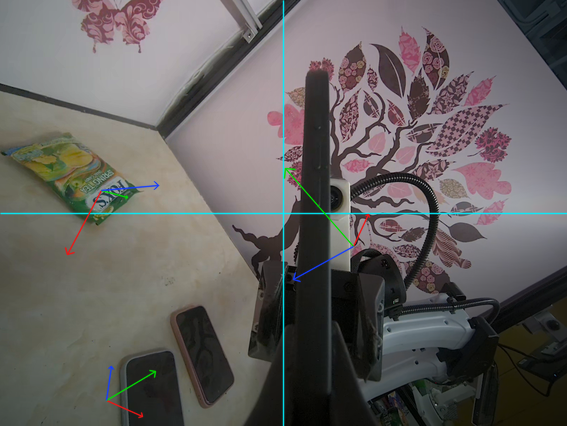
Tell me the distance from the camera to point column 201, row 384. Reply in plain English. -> From the look of it, point column 201, row 384 is 0.411 m from the camera.
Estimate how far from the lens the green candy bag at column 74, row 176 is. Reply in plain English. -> The range from the camera to the green candy bag at column 74, row 176 is 0.432 m.
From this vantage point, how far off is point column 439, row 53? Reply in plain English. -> The camera is separated from point column 439, row 53 by 0.589 m.
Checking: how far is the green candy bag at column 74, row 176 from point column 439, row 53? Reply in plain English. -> In the real scene, the green candy bag at column 74, row 176 and point column 439, row 53 are separated by 0.860 m, point to point.
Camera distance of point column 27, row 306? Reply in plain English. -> Point column 27, row 306 lies at roughly 0.321 m from the camera.
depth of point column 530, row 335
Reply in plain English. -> Point column 530, row 335 is at a depth of 0.581 m.
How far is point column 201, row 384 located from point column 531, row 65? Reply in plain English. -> distance from point column 201, row 384 to point column 531, row 65 is roughly 0.987 m
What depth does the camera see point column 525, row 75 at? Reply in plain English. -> Point column 525, row 75 appears at a camera distance of 0.536 m.
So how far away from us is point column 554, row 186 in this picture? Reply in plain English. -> Along the camera's viewing axis, point column 554, row 186 is 0.544 m out.
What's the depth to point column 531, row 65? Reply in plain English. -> The distance between the lens and point column 531, row 65 is 0.530 m.
